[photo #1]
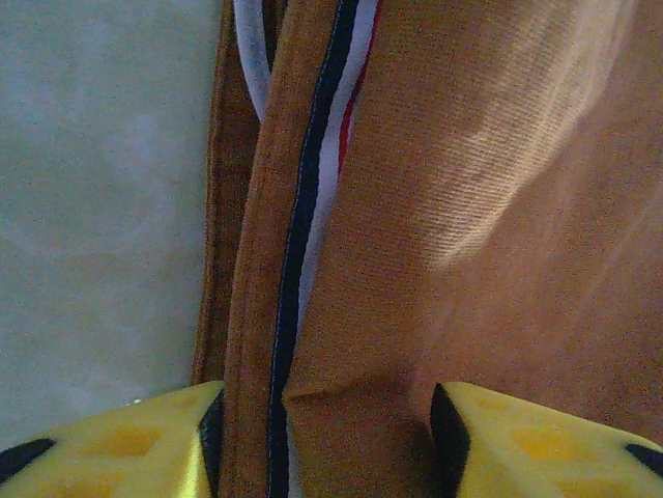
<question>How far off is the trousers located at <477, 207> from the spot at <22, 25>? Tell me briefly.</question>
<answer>Just about 99 millimetres.</answer>
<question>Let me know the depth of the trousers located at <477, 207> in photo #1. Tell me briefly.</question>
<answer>Roughly 89 millimetres.</answer>
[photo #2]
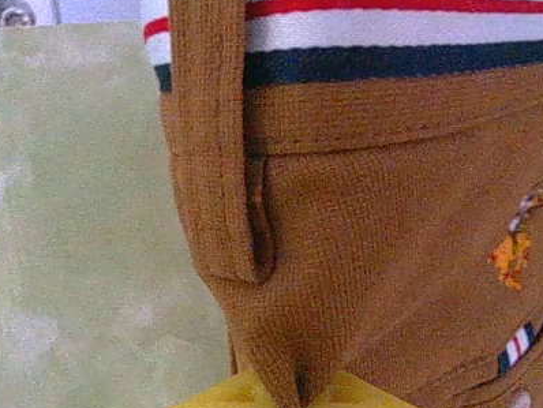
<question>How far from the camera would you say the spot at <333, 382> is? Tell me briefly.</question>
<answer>It's about 83 millimetres away.</answer>
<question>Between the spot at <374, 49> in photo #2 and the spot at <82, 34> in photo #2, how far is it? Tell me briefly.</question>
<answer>They're about 118 millimetres apart.</answer>
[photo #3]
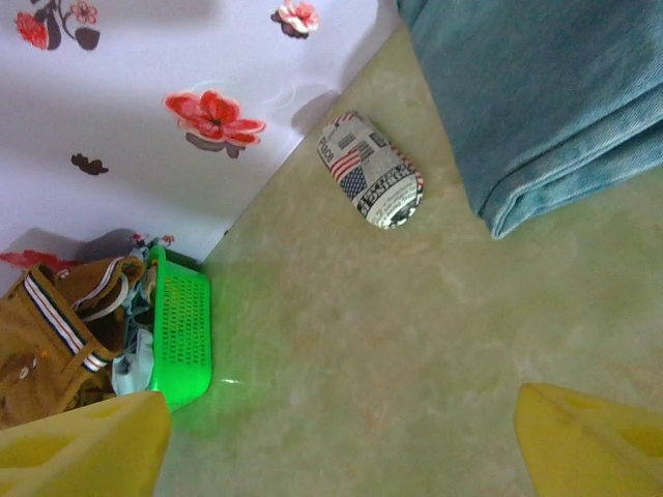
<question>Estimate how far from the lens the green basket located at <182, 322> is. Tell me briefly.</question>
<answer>It's about 591 millimetres away.</answer>
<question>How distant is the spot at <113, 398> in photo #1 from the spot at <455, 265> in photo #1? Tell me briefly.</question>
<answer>Looks like 86 millimetres.</answer>
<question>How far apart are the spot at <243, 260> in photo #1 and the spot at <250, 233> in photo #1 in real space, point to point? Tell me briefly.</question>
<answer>Around 5 millimetres, point to point.</answer>
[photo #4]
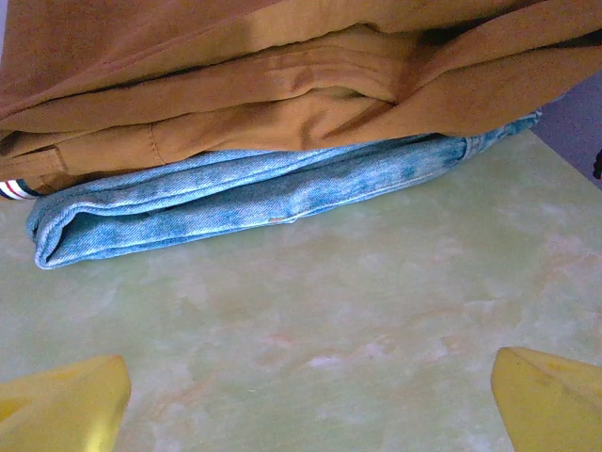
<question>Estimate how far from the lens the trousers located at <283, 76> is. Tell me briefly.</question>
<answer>Roughly 196 millimetres.</answer>
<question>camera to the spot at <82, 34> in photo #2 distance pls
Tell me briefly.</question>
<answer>Estimated at 169 millimetres.</answer>
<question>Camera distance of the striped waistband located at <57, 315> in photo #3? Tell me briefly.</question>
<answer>Around 466 millimetres.</answer>
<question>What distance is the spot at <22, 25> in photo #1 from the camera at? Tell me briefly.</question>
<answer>The spot at <22, 25> in photo #1 sits about 79 millimetres away.</answer>
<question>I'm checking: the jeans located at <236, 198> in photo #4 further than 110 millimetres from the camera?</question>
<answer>Yes</answer>
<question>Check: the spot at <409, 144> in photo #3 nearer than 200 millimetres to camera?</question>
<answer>No</answer>
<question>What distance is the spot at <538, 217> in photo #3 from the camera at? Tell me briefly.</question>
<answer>Around 266 millimetres.</answer>
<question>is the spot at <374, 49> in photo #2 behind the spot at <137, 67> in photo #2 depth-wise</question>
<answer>No</answer>
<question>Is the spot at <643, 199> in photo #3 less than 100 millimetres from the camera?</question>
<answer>No</answer>
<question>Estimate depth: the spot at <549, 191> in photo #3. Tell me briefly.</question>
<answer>243 millimetres from the camera.</answer>
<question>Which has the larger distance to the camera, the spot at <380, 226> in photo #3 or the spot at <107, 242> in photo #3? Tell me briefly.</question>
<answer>The spot at <107, 242> in photo #3, it's more distant.</answer>
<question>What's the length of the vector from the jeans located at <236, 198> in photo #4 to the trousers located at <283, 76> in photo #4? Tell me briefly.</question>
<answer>Estimated: 71 millimetres.</answer>
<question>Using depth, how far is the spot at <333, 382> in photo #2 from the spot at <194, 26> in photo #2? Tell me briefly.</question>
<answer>My estimate is 57 millimetres.</answer>
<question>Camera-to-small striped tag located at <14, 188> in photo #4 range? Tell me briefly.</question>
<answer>The depth is 203 millimetres.</answer>
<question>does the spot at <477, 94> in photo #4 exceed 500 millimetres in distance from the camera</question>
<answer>No</answer>
